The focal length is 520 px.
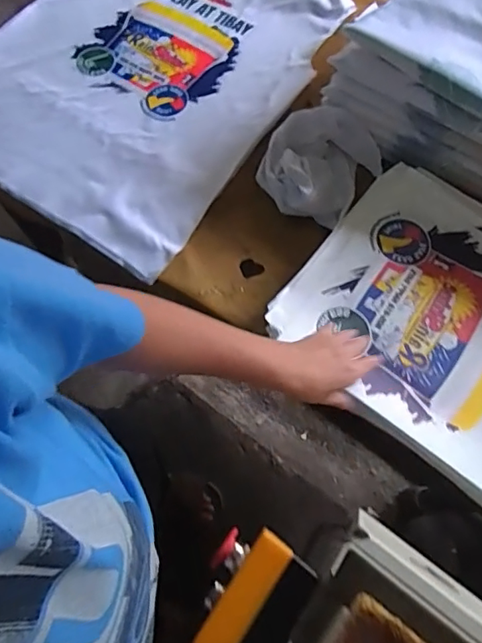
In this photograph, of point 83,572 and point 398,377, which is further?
point 398,377

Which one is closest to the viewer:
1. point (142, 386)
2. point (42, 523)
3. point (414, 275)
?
point (42, 523)

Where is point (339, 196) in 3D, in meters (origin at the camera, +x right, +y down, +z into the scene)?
(0.153, -0.199, 0.783)

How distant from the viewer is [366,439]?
1.424 m

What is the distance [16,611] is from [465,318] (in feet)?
2.033

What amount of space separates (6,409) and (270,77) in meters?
0.822

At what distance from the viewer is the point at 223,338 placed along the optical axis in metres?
0.470

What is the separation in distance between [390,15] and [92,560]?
0.810m

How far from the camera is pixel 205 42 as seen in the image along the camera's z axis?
2.956 feet

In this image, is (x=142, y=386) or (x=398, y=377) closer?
(x=398, y=377)

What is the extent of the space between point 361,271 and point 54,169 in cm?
51.5

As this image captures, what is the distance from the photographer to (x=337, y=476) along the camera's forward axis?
1343mm

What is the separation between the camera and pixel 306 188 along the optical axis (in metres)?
0.730

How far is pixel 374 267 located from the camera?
0.714m

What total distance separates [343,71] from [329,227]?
24.4 centimetres

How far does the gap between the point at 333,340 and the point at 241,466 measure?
79.4cm

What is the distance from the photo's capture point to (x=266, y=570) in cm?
49.5

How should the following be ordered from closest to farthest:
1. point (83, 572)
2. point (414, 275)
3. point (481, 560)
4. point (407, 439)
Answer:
point (83, 572) → point (407, 439) → point (414, 275) → point (481, 560)

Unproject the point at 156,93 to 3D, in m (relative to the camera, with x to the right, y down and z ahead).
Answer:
(-0.150, -0.405, 0.865)

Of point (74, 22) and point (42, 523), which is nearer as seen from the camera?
point (42, 523)

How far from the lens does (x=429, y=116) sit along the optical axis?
28.68 inches

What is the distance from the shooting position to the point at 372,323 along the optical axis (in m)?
0.687

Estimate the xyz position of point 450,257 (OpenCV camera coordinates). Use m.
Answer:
(0.295, -0.094, 0.720)
